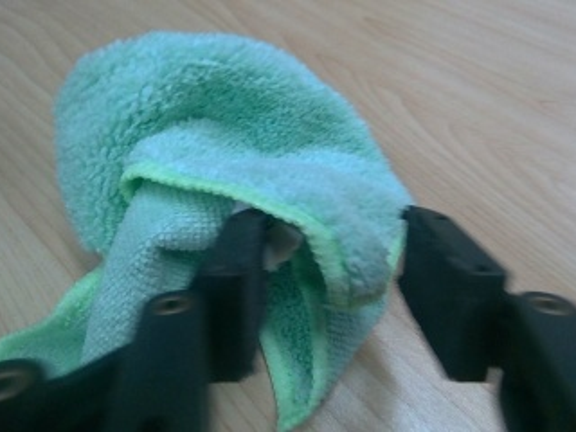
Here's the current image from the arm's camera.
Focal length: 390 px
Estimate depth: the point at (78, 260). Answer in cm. Approx. 16.1 centimetres
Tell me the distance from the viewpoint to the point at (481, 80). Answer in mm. Approx. 219 millimetres
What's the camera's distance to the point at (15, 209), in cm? Approx. 17.8 centimetres
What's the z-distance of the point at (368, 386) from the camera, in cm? Approx. 12.6 centimetres
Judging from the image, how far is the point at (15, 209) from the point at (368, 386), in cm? Approx. 16.8 centimetres
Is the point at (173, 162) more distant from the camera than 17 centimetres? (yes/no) No
